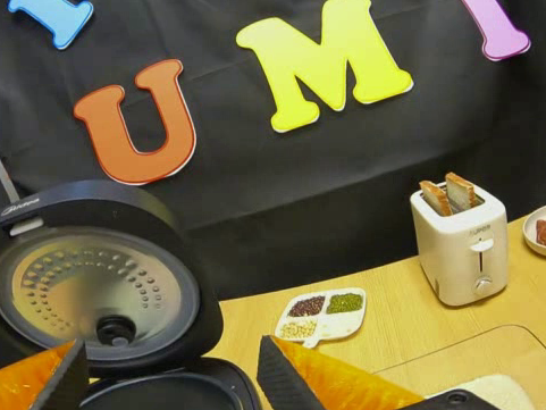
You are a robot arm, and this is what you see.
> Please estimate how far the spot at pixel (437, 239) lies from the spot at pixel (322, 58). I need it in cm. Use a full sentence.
Measured in 3D, the distance from the spot at pixel (437, 239) to the spot at pixel (322, 58) is 52.4 centimeters.
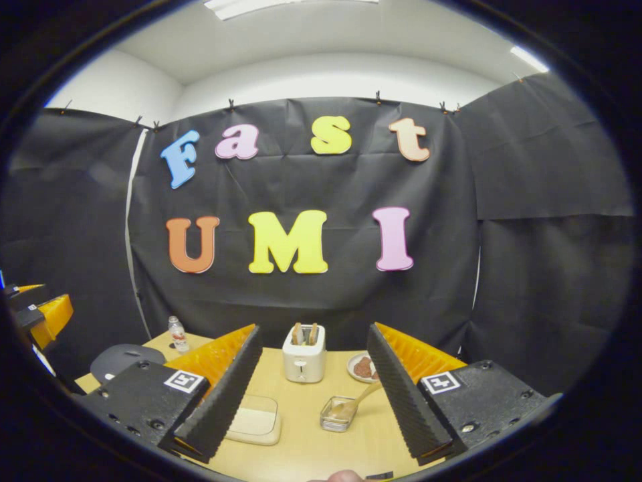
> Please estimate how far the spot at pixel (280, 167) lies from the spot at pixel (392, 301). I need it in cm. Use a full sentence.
Measured in 3D, the distance from the spot at pixel (280, 167) to the spot at pixel (392, 301) is 85.7 centimeters.
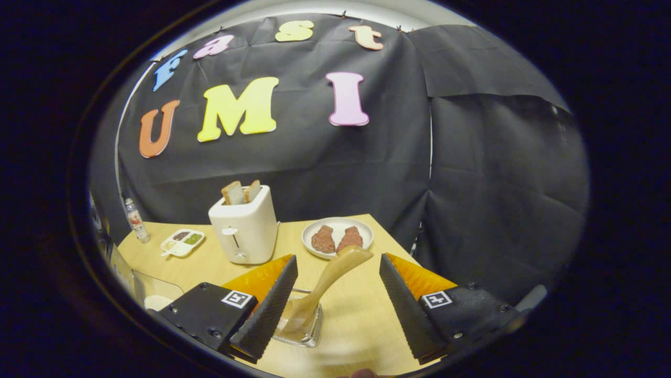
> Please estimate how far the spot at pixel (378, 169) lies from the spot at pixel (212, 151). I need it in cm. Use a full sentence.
Measured in 3D, the distance from the spot at pixel (378, 169) to the spot at pixel (212, 151) is 71.7 centimeters.
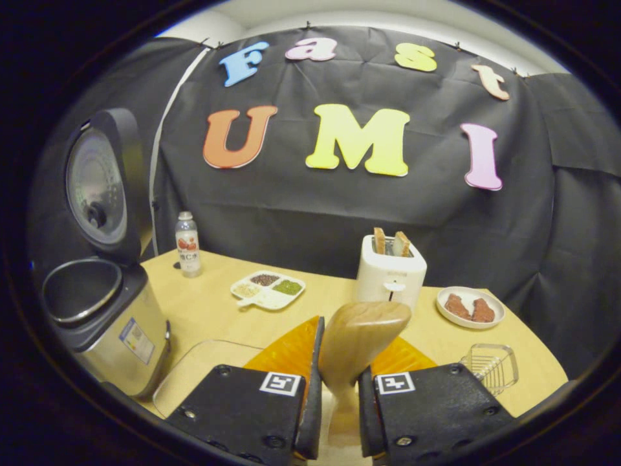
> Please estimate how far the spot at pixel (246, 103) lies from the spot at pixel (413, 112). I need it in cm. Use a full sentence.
Measured in 3D, the distance from the spot at pixel (246, 103) to the spot at pixel (413, 112) is 63.4 centimeters.
